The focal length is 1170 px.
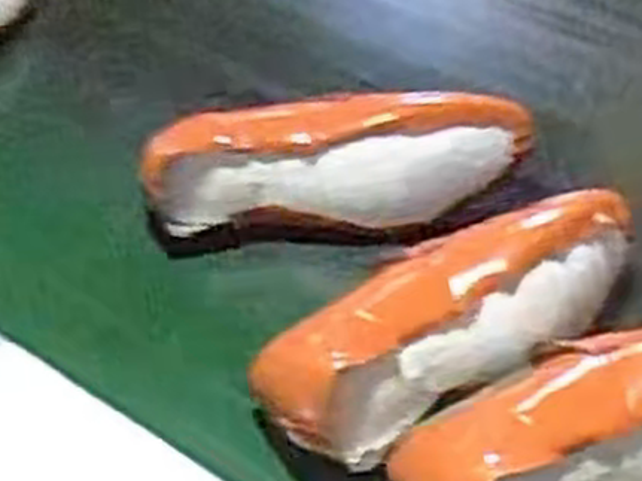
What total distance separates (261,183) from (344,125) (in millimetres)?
73

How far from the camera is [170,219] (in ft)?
2.637

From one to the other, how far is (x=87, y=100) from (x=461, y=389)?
0.442 meters

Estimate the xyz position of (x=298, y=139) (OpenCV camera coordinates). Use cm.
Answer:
(-1.6, -7.1, 81.7)

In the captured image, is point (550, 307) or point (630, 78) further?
point (630, 78)

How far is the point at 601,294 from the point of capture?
0.740m

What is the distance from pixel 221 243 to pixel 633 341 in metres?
0.287

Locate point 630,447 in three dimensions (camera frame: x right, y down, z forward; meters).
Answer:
(0.159, 0.106, 0.640)

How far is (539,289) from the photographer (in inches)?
28.24

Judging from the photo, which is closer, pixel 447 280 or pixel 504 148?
pixel 447 280

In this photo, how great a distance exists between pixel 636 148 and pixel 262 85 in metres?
0.314

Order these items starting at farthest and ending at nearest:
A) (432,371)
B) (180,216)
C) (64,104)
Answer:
1. (64,104)
2. (180,216)
3. (432,371)

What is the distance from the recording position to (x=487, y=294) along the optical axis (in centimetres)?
71.0

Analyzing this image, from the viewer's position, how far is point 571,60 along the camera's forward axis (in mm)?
1001

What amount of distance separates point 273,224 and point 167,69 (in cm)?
23.2

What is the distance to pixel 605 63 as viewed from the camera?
39.16 inches

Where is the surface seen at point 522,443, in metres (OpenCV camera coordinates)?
(0.101, 0.102, 0.621)

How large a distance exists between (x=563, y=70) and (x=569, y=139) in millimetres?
57

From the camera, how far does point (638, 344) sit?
67.4cm

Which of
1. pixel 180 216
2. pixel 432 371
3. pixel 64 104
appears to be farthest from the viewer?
pixel 64 104

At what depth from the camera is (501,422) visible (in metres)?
0.639

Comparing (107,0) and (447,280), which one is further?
(107,0)

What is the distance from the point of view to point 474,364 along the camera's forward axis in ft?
2.314
